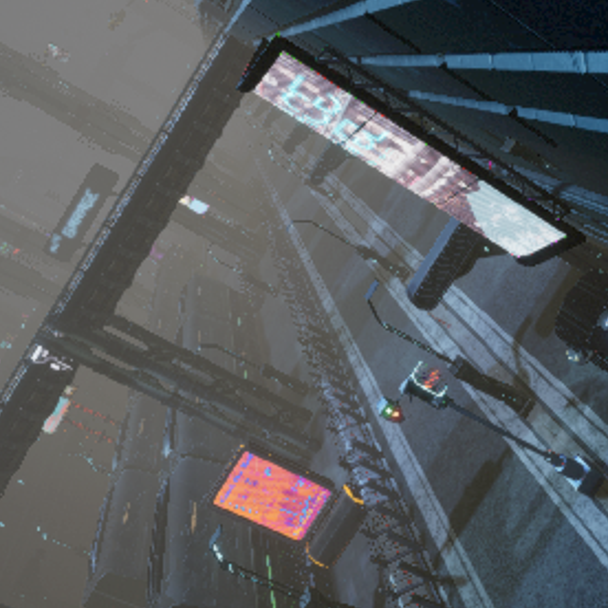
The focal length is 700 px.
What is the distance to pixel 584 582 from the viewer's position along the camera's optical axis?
15.5m

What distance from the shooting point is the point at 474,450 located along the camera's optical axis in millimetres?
20887

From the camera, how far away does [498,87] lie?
6.10 meters

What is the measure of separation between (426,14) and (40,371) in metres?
25.2

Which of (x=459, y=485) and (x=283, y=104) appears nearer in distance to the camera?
(x=459, y=485)

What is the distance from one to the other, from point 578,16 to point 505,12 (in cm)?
70

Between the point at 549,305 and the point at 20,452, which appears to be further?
the point at 20,452

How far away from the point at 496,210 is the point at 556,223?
15.2ft

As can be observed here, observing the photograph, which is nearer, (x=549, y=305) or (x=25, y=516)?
(x=549, y=305)

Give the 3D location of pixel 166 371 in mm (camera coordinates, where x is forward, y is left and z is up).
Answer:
(28471, 5231, -2356)

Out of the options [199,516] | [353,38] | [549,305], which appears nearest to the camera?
[353,38]

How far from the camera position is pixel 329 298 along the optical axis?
38.7 metres

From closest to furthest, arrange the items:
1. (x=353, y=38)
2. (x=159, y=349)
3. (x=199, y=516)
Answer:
(x=353, y=38)
(x=199, y=516)
(x=159, y=349)

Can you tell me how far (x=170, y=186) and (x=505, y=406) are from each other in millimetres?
13821

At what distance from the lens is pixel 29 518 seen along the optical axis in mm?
60318

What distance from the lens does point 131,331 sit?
30.4 meters

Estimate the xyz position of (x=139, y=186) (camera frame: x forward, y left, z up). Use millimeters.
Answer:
(25259, 5799, 4366)

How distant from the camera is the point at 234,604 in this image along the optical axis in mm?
27317

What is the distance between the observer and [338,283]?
38564 mm

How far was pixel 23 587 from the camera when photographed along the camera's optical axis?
174 ft

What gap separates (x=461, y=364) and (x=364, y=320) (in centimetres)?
1420

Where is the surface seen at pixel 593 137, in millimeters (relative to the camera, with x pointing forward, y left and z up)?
(5791, -2512, 1450)

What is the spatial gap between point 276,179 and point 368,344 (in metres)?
42.9
